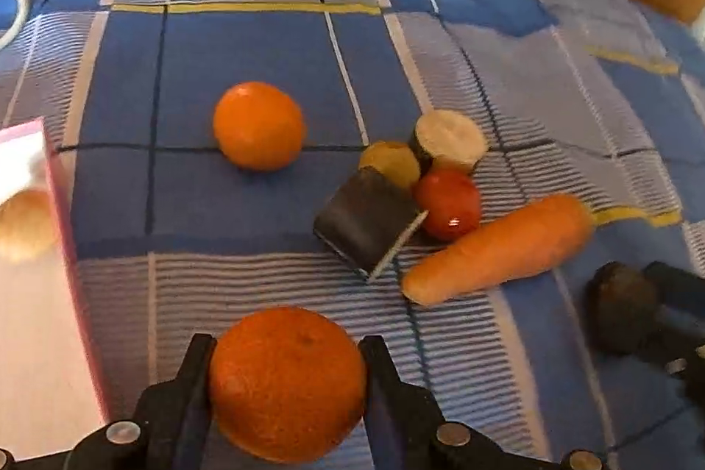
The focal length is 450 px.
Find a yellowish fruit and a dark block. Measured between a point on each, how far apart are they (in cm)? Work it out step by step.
Yellowish fruit: at (388, 160), depth ≈ 17.3 cm
Dark block: at (366, 222), depth ≈ 14.9 cm
Gap across the image ≈ 2.8 cm
Depth gap = 17.3 − 14.9 = 2.4 cm
Total distance = √(gap across the image² + depth gap²) = √(2.8² + 2.4²) = 3.7 cm
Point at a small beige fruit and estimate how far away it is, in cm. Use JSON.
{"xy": [20, 222], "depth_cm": 13.5}
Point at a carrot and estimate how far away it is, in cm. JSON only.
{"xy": [498, 248], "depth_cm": 15.7}
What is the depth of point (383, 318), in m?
0.160
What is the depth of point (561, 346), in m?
0.160
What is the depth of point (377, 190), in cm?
15.2
